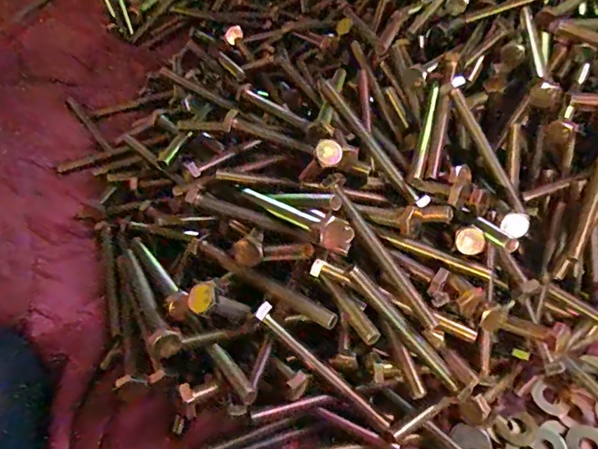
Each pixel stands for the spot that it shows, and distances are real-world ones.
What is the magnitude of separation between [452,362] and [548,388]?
0.275 ft

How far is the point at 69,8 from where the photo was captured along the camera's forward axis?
0.548m

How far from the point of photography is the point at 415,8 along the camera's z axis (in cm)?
40.3

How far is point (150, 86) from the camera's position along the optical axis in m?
0.464

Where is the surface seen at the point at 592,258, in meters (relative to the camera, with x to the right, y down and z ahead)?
(0.203, 0.023, 0.317)

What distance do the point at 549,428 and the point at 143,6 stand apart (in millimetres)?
556

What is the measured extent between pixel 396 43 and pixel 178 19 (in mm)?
273

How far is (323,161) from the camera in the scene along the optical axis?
272 mm

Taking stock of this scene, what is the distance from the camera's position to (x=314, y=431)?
288mm

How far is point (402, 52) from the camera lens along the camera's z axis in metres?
0.367

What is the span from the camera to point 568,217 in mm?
299

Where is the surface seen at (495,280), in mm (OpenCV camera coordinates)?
(125, 35, 293)

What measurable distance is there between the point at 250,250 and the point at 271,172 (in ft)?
0.237

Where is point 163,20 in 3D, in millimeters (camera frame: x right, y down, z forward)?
(-152, -230, 521)

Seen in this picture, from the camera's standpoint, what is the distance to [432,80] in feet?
1.113

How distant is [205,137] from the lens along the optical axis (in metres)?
0.356

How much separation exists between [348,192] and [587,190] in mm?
151

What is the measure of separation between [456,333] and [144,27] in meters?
0.463
